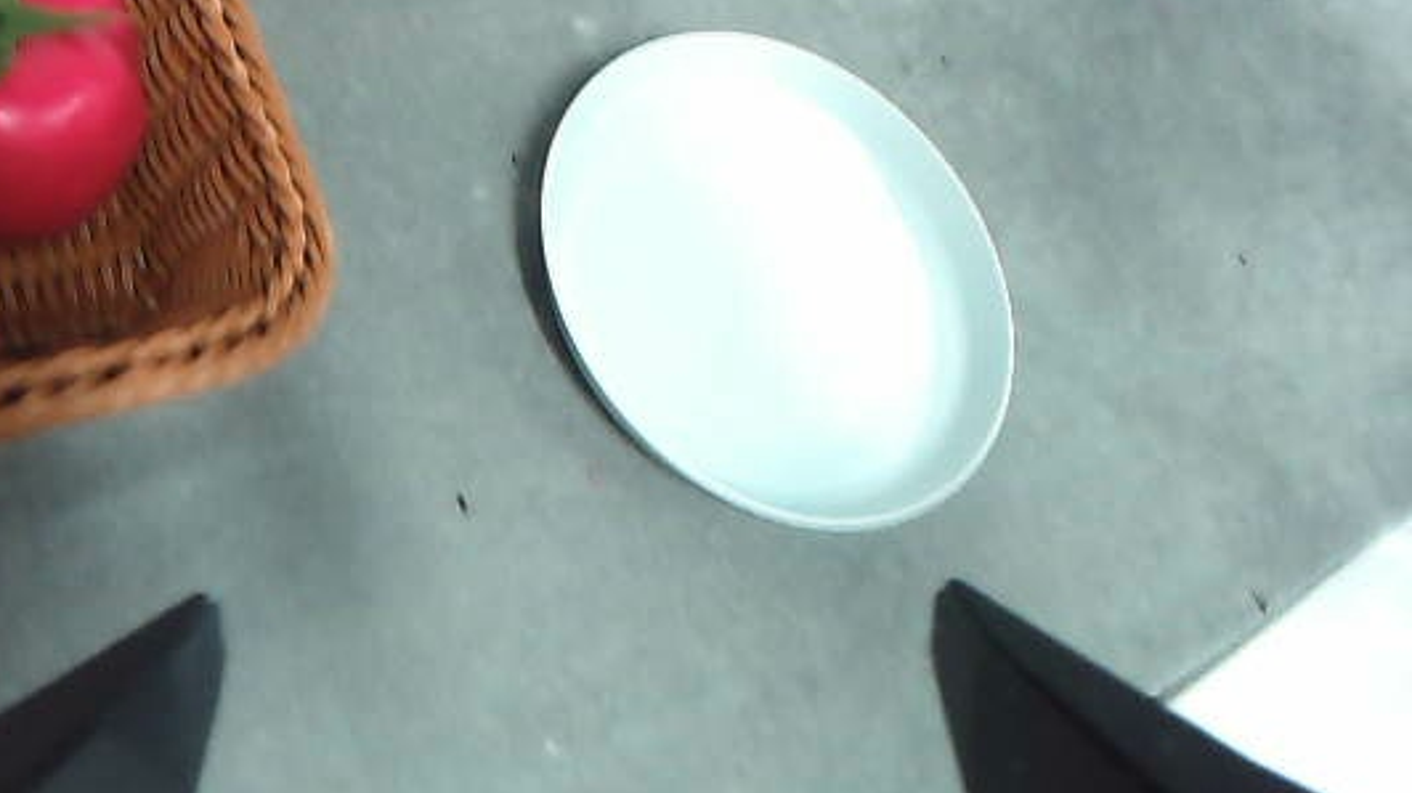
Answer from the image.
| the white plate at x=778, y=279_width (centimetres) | 18.8 |
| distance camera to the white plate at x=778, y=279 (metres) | 0.431 |
